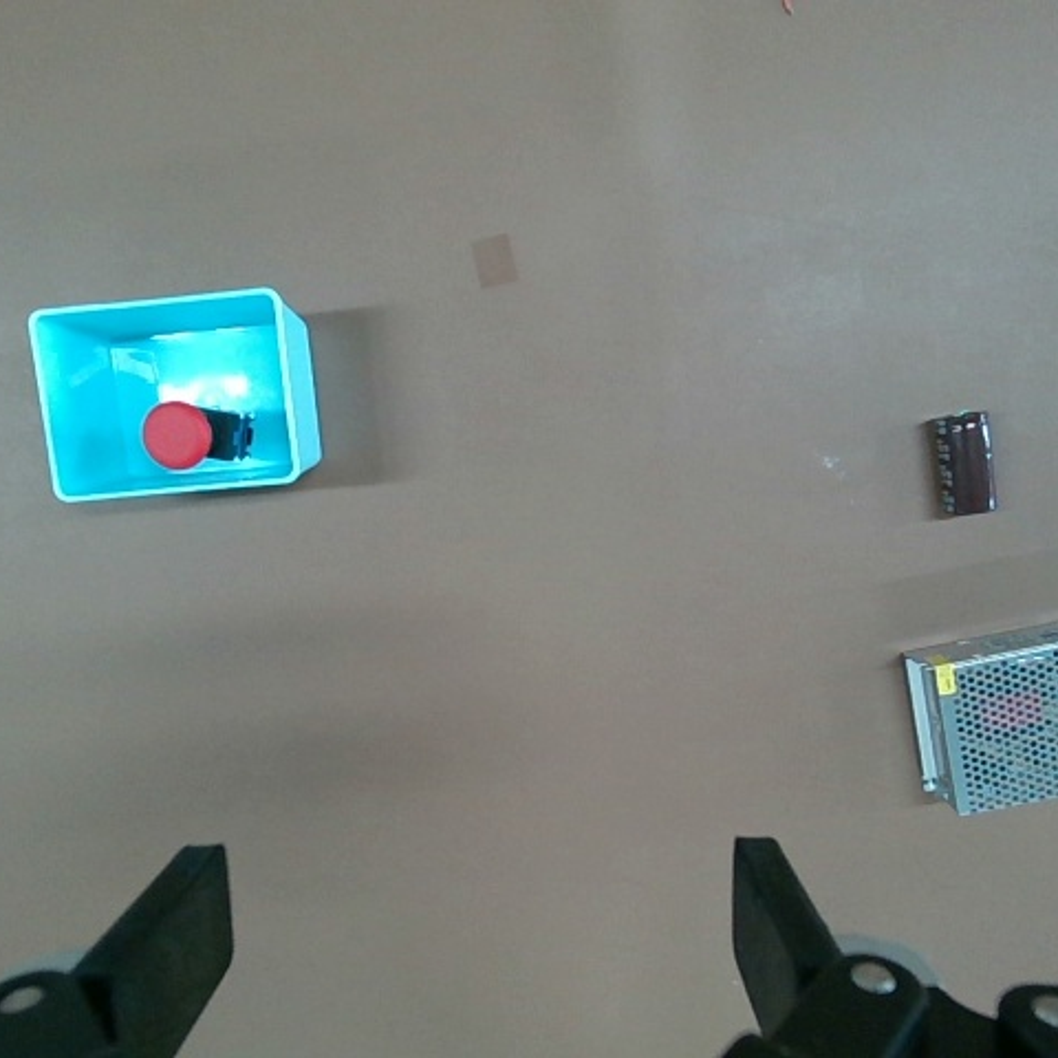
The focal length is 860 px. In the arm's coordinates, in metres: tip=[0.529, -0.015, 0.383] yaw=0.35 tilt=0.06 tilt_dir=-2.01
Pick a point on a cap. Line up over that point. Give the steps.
Cap: at (175, 435)
Going straight down, the gripper lands at: (552, 553)
Offset right in the image ≈ -0.206 m
Offset up in the image ≈ 0.081 m
Image right, in the arm's axes = (cos(yaw), sin(yaw)) = (cos(0.35), sin(0.35)) = (0.939, 0.343)
Image up, in the arm's axes = (-sin(yaw), cos(yaw)) = (-0.343, 0.939)
Move = offset right · image right + offset up · image up = -0.206 · (0.939, 0.343) + 0.081 · (-0.343, 0.939) = (-0.221, 0.005) m
Goal = tip + move = (0.529, -0.015) + (-0.221, 0.005) = (0.308, -0.010) m
Length of the move = √((-0.221)² + 0.005²) = 0.221 m
Lined up to begin with (within 0.02 m)? 0.221 ≥ 0.02, so no
